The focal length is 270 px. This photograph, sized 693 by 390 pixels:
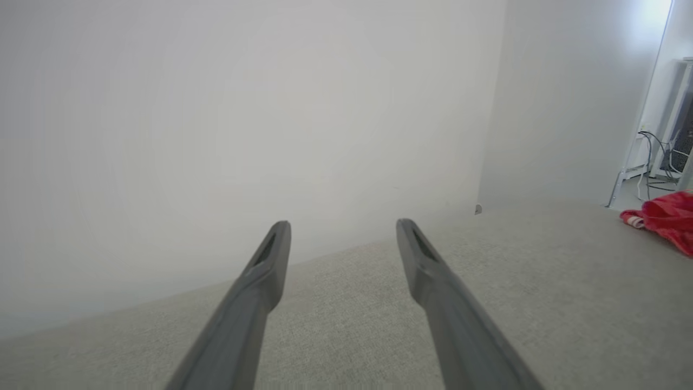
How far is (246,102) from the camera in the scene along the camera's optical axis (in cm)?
37.0

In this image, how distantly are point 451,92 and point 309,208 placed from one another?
0.37 meters

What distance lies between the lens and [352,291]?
278mm

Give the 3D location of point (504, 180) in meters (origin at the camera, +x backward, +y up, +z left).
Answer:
(-0.708, 0.015, -0.430)

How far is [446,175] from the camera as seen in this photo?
603mm

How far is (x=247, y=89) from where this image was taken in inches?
14.37

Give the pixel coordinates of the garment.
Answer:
(663, 219)

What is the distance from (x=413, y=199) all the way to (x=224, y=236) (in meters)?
0.38

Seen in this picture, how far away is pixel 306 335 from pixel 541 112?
0.79 metres

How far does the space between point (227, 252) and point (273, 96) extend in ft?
0.84

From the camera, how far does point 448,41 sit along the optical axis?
1.626ft

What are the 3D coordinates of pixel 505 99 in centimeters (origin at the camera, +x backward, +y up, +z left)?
(-61.9, 20.4, -37.9)

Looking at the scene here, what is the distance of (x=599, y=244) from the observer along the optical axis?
0.32 meters

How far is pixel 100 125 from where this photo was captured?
305 mm

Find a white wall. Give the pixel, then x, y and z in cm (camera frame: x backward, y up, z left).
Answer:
(216,109), at (-35.7, 10.4, 17.2)

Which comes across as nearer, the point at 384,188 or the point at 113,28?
the point at 113,28

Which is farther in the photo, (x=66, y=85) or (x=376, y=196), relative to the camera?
(x=376, y=196)

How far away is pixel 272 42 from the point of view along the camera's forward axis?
0.36 meters

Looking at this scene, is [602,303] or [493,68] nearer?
[602,303]
